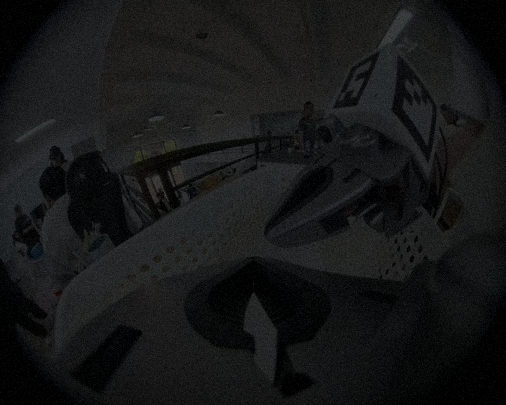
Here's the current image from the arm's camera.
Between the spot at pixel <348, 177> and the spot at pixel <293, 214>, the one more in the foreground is the spot at pixel <348, 177>.
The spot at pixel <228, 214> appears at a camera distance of 18.4 cm.
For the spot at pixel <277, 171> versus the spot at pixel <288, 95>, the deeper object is the spot at pixel <288, 95>.
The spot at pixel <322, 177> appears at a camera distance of 11.3 cm.
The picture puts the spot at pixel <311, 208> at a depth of 8.6 cm.
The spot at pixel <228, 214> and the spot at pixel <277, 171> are 14.3 cm apart.
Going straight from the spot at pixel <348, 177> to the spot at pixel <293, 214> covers 5.2 cm.
